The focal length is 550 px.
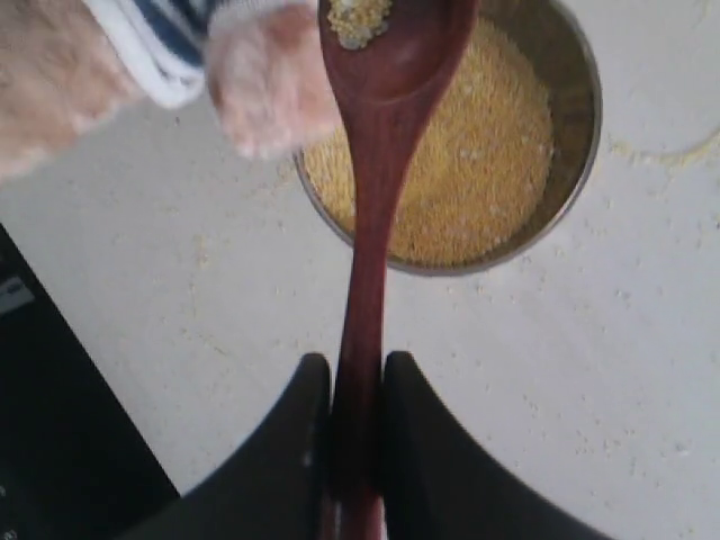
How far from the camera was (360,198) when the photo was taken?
11.3 centimetres

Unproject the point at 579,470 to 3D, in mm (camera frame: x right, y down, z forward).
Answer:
(127, 126, 319)

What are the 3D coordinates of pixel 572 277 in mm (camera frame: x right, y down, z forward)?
(120, 16, 311)

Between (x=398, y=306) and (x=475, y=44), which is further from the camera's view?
(x=398, y=306)

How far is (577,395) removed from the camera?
316 mm

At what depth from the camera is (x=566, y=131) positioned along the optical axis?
10.33 inches

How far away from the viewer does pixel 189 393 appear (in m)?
0.36

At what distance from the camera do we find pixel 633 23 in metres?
0.29

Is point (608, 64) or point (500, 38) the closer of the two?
point (500, 38)

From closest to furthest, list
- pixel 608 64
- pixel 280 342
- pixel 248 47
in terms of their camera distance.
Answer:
pixel 248 47 < pixel 608 64 < pixel 280 342

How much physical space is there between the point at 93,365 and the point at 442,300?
0.754 feet

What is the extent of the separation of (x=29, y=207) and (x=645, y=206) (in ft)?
1.23

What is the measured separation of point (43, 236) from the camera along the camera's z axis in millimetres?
364

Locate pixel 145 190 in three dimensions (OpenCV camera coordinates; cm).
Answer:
(-13.3, -3.7, 35.0)

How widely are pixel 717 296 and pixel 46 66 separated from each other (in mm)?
330

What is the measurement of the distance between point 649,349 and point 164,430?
0.30 meters

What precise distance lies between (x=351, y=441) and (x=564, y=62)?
214mm

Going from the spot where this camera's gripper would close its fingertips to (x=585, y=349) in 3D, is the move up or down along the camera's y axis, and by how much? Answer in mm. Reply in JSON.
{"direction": "down", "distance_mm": 24}

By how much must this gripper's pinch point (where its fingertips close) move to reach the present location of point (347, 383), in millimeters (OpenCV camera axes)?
(-1, -7, -18)

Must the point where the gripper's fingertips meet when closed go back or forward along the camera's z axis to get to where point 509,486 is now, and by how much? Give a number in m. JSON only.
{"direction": "back", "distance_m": 0.048}

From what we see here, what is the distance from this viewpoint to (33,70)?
0.19 meters

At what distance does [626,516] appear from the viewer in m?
0.32

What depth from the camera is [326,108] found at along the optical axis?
0.19 meters

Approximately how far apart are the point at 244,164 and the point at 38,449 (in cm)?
23.7

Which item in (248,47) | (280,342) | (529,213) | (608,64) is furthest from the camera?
(280,342)

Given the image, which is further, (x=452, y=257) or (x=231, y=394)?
(x=231, y=394)

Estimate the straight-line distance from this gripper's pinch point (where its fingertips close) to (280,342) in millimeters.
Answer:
229
